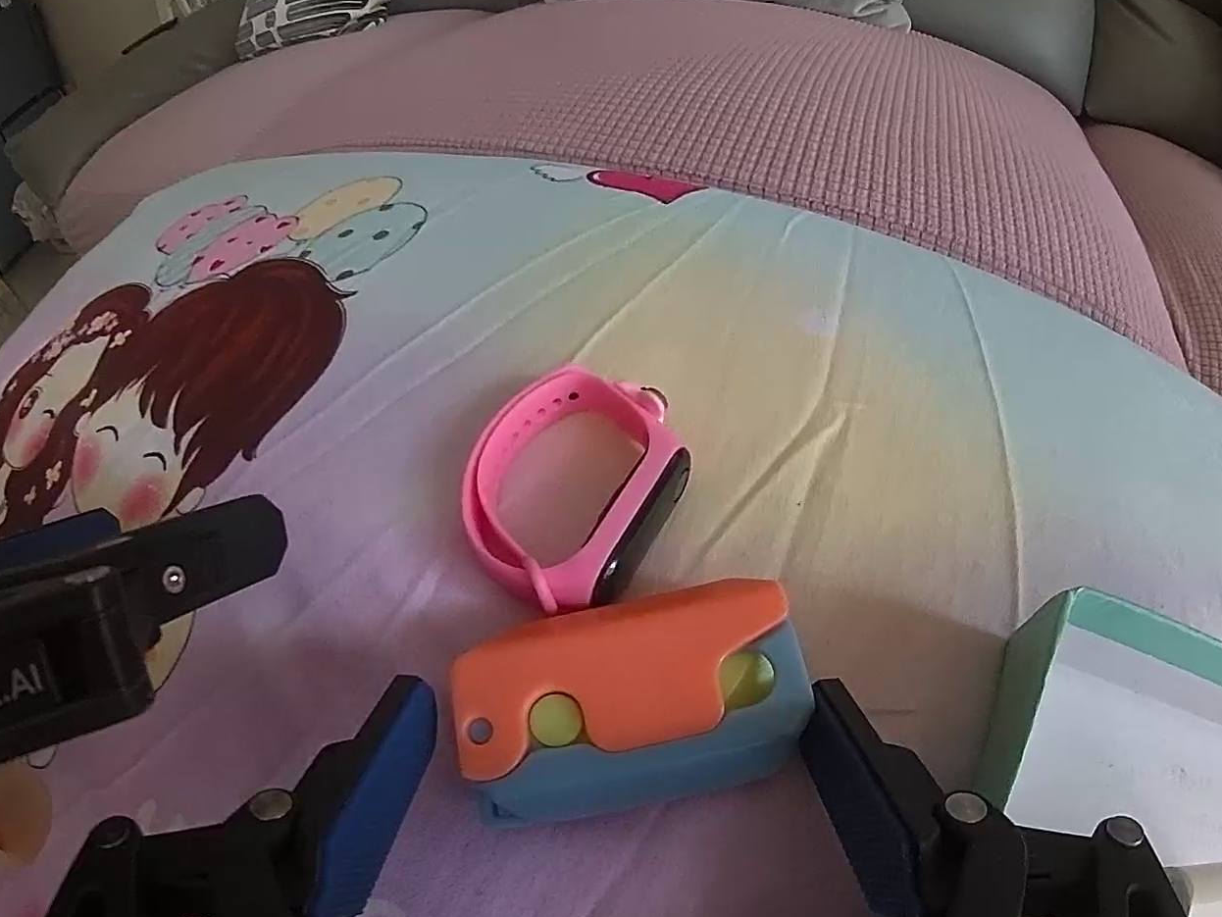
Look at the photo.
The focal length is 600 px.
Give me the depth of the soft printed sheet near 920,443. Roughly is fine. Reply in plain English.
From the viewpoint of this photo, the soft printed sheet near 920,443 is 15 centimeters away.

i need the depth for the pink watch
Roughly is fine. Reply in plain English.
The range from the camera to the pink watch is 12 centimeters.

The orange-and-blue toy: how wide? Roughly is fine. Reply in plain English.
A grasp on the orange-and-blue toy requires a jaw opening of about 4 centimeters.

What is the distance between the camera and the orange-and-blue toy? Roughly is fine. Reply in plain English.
The range from the camera to the orange-and-blue toy is 11 centimeters.

